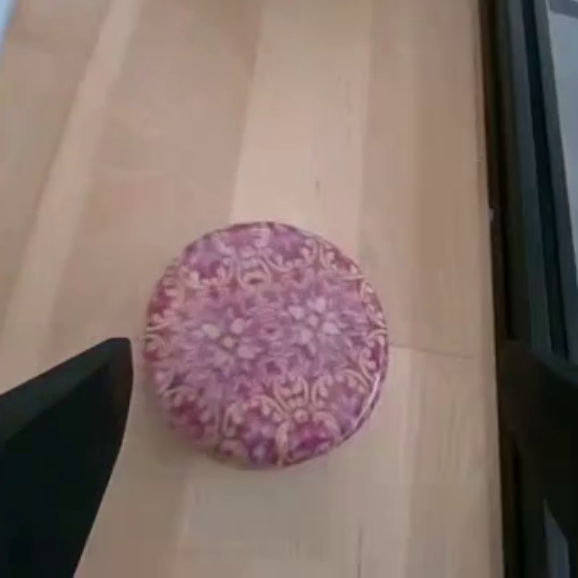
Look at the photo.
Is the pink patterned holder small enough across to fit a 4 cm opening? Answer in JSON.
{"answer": false}
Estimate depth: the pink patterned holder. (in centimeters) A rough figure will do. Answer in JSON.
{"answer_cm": 14}
